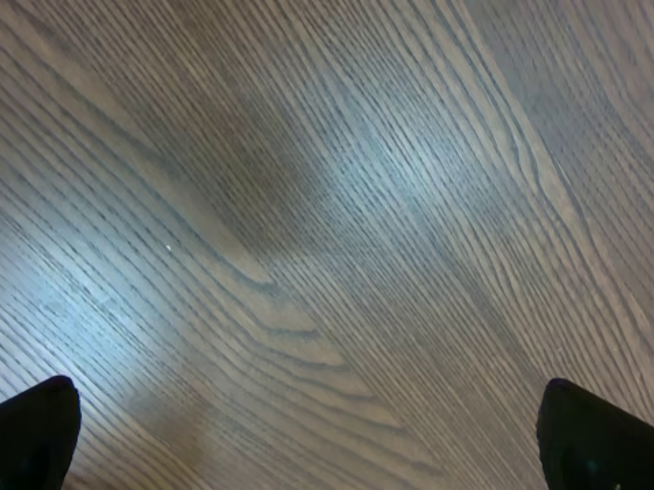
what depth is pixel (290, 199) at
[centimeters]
about 23.4 centimeters

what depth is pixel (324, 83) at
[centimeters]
about 21.9 centimeters

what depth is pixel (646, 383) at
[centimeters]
about 30.6 centimeters

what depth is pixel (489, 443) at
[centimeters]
about 30.3 centimeters

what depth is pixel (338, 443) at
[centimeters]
about 28.6 centimeters

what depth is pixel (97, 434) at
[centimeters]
about 25.9 centimeters

